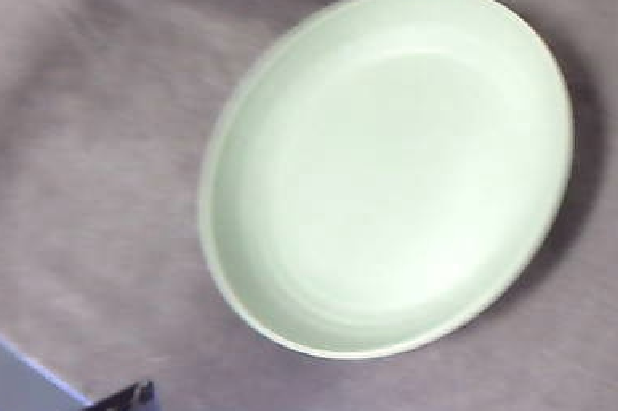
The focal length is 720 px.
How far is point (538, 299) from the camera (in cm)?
33.0
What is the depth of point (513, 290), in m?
0.336
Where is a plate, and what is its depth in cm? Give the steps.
Pixel: (386, 168)
Endpoints: (240, 316), (531, 26)
Apparent span = √((531 − 240)² + (316 − 26)²) = 411 px
Physical span ≈ 19.9 cm
Distance from the camera = focal length × physical span / apparent span = 720 × 19.9 / 411 = 34.9 cm
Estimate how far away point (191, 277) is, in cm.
41.3
